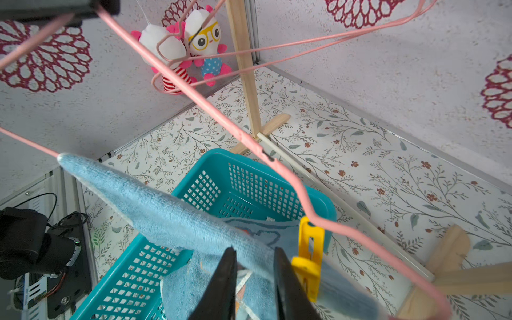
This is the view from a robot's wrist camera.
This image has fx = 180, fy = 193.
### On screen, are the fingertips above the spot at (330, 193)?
no

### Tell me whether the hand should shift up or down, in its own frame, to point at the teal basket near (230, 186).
down

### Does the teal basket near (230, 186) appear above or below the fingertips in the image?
above

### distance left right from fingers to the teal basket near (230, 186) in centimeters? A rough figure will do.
6 cm left

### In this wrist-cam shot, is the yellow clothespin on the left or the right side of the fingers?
right

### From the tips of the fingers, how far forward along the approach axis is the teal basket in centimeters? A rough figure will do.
28 cm

